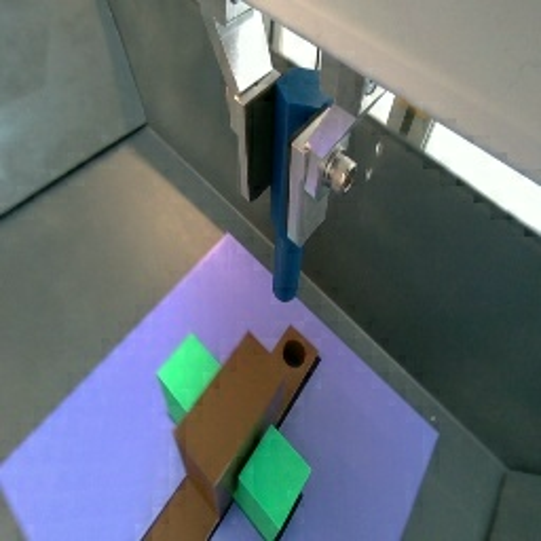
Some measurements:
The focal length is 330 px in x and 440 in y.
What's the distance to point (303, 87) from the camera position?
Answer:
Somewhere near 13.1 centimeters.
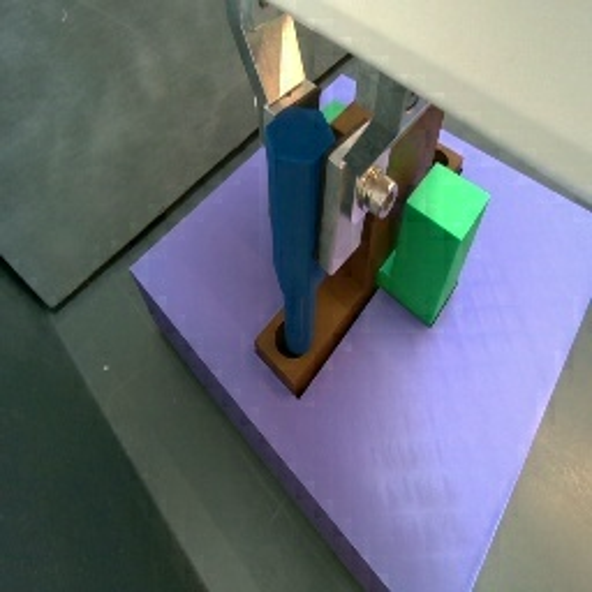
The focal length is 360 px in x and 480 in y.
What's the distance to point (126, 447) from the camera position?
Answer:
Somewhere near 24.2 centimeters.
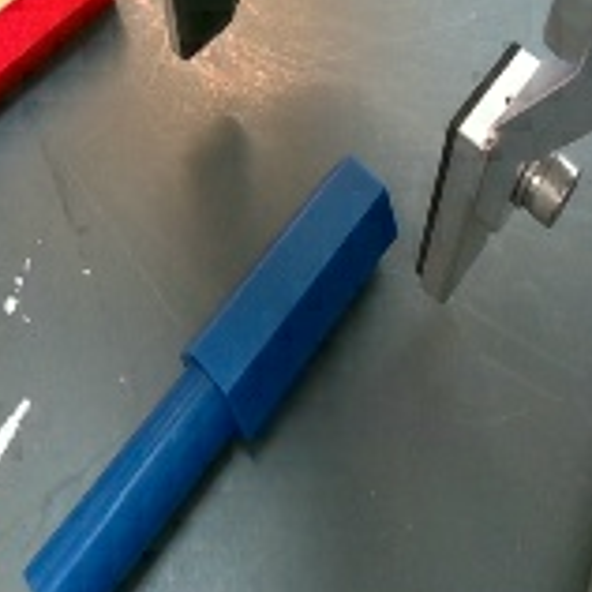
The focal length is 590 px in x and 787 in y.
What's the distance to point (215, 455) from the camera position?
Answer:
Somewhere near 12.8 centimeters.
